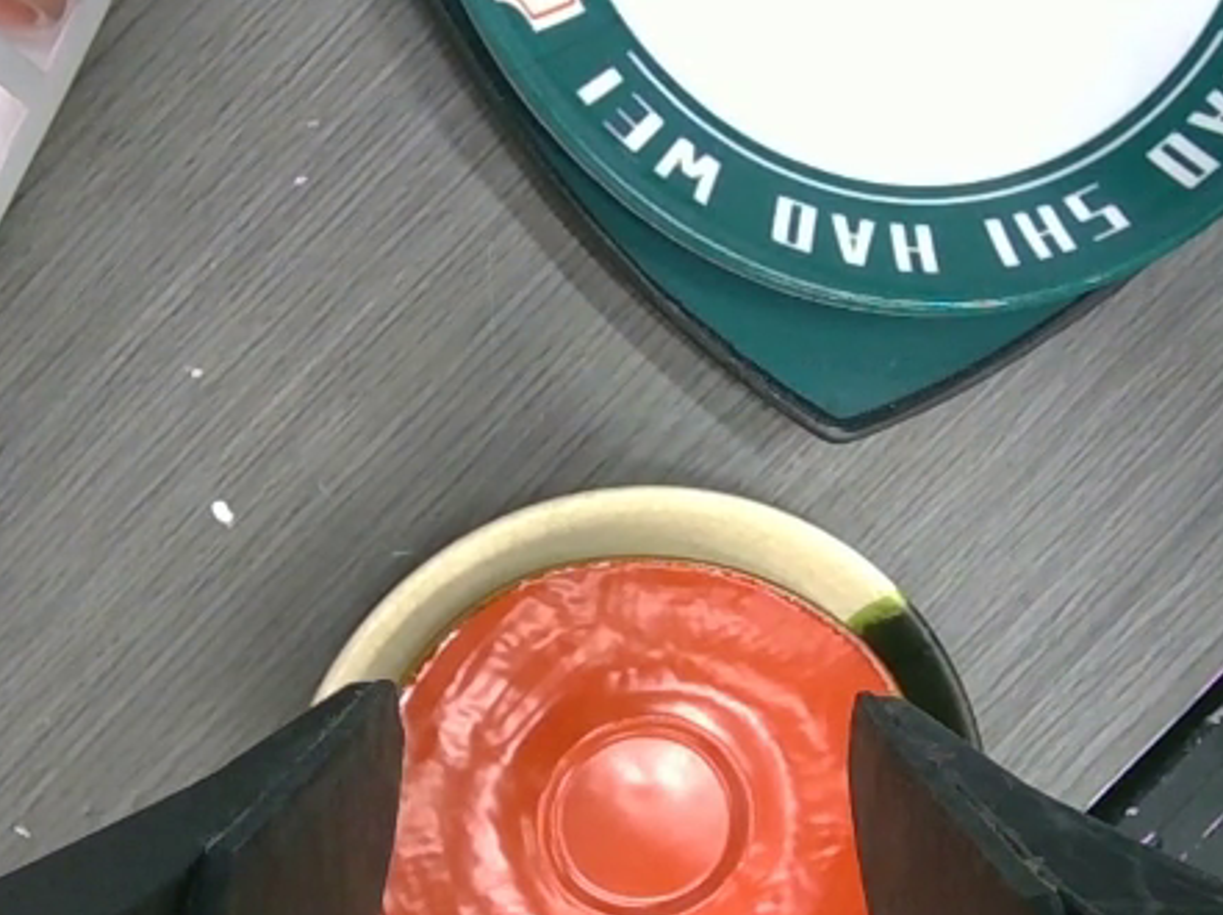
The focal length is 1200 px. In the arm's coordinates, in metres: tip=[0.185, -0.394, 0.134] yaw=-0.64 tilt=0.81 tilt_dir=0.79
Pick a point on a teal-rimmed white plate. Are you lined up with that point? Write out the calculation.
Teal-rimmed white plate: at (930, 103)
Going straight down, the gripper lands at: (554, 631)
Gap right in the image: about 0.076 m
Gap up in the image: about 0.107 m
Image right, in the arm's axes = (cos(yaw), sin(yaw)) = (cos(-0.64), sin(-0.64)) = (0.802, -0.597)
Image up, in the arm's axes = (-sin(yaw), cos(yaw)) = (0.597, 0.802)
Move = gap right * image right + gap up * image up = 0.076 * (0.802, -0.597) + 0.107 * (0.597, 0.802) = (0.125, 0.040) m
Goal = tip + move = (0.185, -0.394) + (0.125, 0.040) = (0.310, -0.354) m
Distance to move = sqrt(0.125^2 + 0.040^2) = 0.131 m
Lined up (within 0.02 m)? 0.131 >= 0.02, so no
